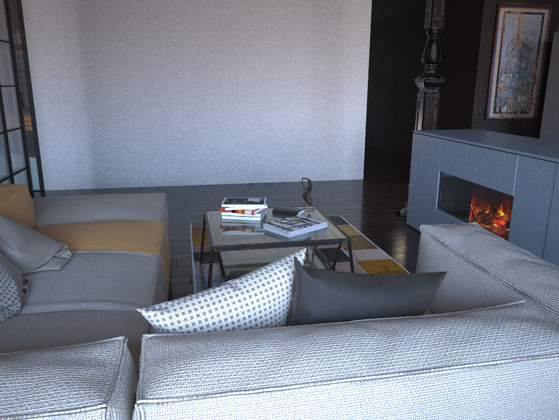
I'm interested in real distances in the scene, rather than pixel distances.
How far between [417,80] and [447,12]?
11.1 ft

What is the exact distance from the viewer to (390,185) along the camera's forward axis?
6.03 meters

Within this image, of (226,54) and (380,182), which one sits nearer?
(226,54)

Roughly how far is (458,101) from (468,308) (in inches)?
232

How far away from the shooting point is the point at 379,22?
30.7 ft

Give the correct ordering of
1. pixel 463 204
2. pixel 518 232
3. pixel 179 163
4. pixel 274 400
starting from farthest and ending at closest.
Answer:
pixel 179 163 > pixel 463 204 > pixel 518 232 > pixel 274 400

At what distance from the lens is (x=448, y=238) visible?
73.8 inches

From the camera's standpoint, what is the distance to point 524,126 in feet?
22.0

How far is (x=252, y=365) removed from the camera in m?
1.00

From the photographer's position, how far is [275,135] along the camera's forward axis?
606cm

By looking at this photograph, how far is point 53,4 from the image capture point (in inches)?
206

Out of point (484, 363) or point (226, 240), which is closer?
point (484, 363)

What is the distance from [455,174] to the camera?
351 cm

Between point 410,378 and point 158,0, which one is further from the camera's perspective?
point 158,0

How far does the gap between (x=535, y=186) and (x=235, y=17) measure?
4.09 meters

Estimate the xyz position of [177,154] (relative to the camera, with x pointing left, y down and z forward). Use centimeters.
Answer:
(124, -71, 589)

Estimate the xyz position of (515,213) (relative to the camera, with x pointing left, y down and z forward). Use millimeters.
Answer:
(-1412, -1, 2902)

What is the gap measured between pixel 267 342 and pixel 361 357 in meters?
0.21

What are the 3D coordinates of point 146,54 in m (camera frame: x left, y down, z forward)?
(1.53, -1.81, 5.54)

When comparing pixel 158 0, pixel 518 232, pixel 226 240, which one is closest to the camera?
pixel 226 240

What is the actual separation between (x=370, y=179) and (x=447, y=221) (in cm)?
285

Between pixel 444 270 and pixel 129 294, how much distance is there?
1.24 metres

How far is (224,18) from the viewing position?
18.4ft
